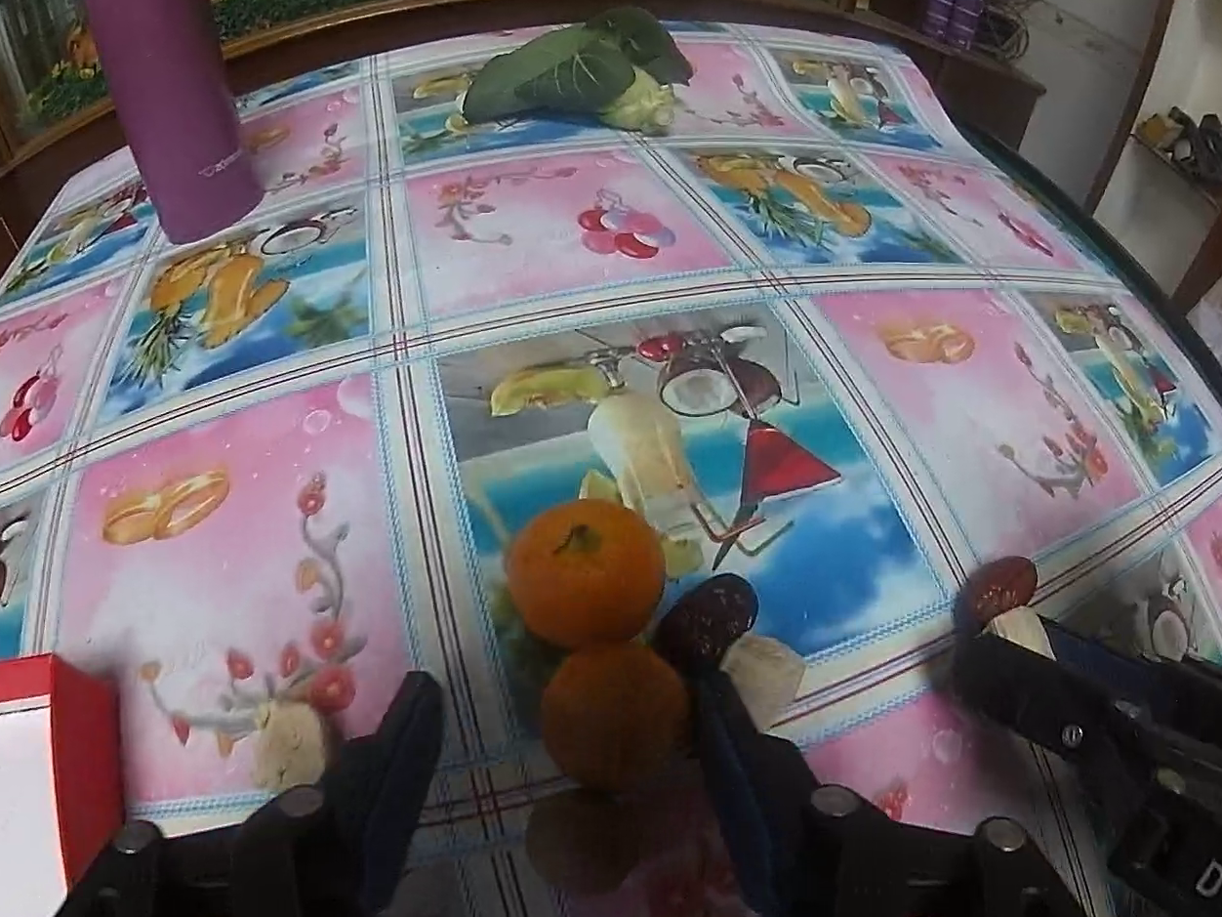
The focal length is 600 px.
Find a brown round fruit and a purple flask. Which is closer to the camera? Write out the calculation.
Brown round fruit: at (615, 707), depth: about 11.3 cm
Purple flask: at (186, 139), depth: about 21.1 cm
Compare the depths: 11.3 < 21.1
Answer: brown round fruit
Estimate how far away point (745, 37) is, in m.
0.35
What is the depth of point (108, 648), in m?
0.14
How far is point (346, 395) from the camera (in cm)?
18.9
